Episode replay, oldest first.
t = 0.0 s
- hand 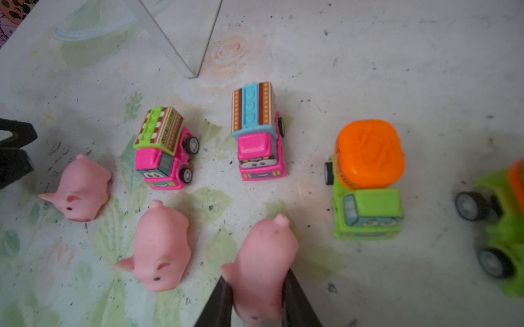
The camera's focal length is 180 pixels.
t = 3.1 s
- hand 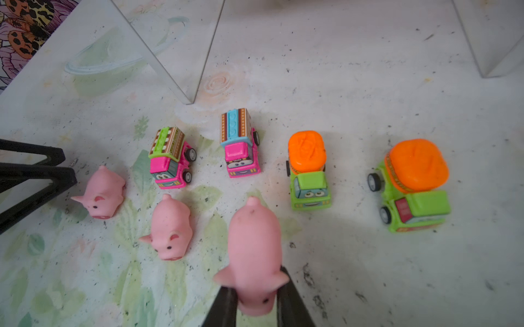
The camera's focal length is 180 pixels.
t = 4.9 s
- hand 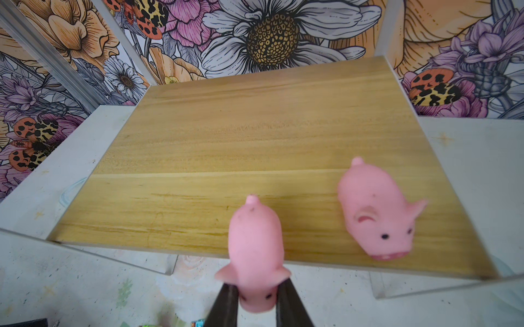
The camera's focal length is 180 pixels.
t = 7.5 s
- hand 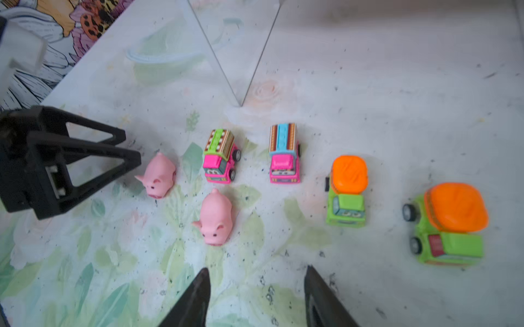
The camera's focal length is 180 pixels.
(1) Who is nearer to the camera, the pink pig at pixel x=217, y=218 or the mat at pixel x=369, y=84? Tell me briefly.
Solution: It's the pink pig.
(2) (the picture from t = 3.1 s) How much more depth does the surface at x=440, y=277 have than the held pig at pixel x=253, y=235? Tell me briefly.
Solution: Estimated 2.6 cm.
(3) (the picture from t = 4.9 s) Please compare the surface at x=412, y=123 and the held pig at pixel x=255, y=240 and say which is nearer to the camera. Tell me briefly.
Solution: the held pig at pixel x=255, y=240
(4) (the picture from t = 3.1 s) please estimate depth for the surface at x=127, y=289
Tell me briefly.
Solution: It's 16.1 cm away.
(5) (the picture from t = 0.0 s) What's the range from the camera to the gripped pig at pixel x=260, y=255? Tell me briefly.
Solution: Estimated at 8.4 cm.
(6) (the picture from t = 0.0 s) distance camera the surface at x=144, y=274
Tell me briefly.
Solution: 10.0 cm from the camera.
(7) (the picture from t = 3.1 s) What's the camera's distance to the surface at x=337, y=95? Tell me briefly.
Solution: Roughly 17.7 cm from the viewpoint.
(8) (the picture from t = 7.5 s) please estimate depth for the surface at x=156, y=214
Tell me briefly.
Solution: Close to 21.9 cm.
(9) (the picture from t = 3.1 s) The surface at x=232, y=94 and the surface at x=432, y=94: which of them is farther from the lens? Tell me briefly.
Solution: The more distant is the surface at x=232, y=94.
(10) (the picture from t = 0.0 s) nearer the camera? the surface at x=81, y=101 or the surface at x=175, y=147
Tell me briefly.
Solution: Pretty sure it's the surface at x=175, y=147.
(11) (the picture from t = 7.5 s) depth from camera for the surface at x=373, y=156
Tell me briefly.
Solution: That's 17.4 cm.
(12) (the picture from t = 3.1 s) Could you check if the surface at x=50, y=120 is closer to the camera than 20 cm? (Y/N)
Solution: N
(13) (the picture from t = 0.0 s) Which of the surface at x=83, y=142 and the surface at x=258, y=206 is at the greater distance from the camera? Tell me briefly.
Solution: It would be the surface at x=83, y=142.
